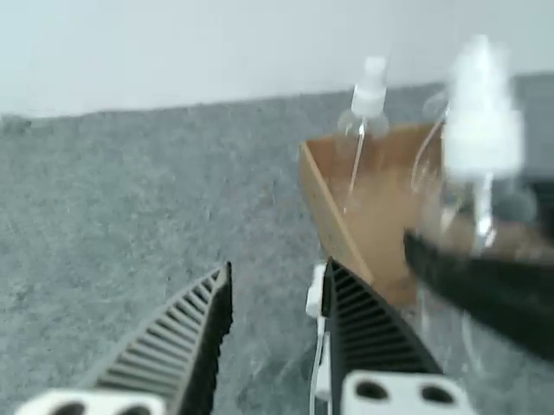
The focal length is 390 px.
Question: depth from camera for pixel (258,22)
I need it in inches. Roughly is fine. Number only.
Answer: 16

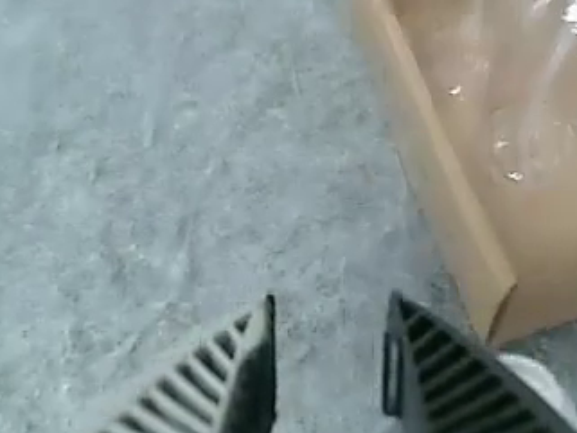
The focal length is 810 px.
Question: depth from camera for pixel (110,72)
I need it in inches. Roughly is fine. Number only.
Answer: 15

